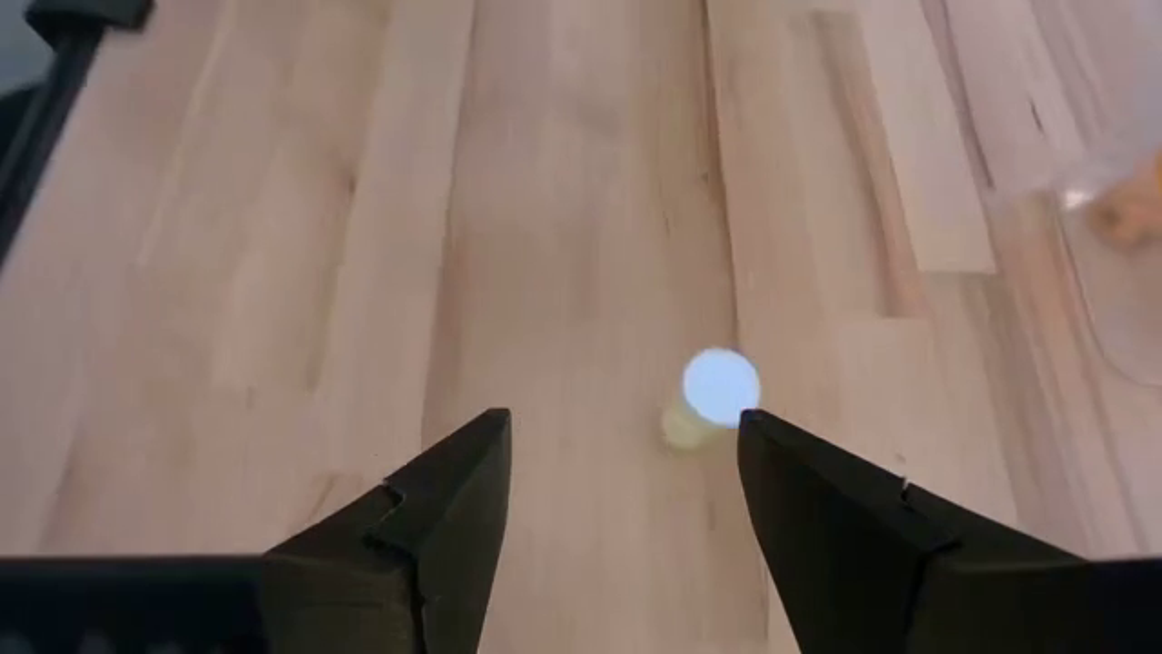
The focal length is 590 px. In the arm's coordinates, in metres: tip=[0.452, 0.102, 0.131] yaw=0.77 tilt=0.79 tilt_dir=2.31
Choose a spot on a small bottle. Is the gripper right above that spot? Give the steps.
Small bottle: pixel (719, 393)
Going straight down, the gripper lands at: (593, 523)
Gap right in the image ≈ 0.040 m
Gap up in the image ≈ 0.035 m
Image right, in the arm's axes = (cos(yaw), sin(yaw)) = (cos(0.77), sin(0.77)) = (0.718, 0.696)
Image up, in the arm's axes = (-sin(yaw), cos(yaw)) = (-0.696, 0.718)
Move = gap right · image right + gap up · image up = 0.040 · (0.718, 0.696) + 0.035 · (-0.696, 0.718) = (0.004, 0.053) m
New position = tip + move = (0.452, 0.102) + (0.004, 0.053) = (0.456, 0.155) m
Length of the move = √(0.004² + 0.053²) = 0.053 m
Lined up (within 0.02 m)? 0.053 ≥ 0.02, so no
